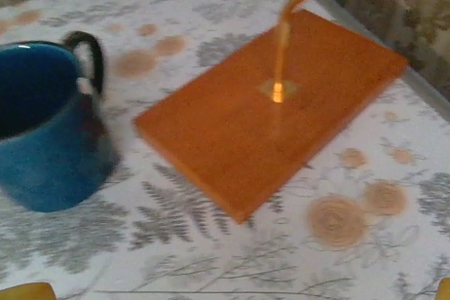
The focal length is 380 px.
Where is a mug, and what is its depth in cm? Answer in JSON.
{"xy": [15, 108], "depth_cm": 26.7}
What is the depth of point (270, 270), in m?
0.240
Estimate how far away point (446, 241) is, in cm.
24.9
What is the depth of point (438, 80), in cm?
38.9
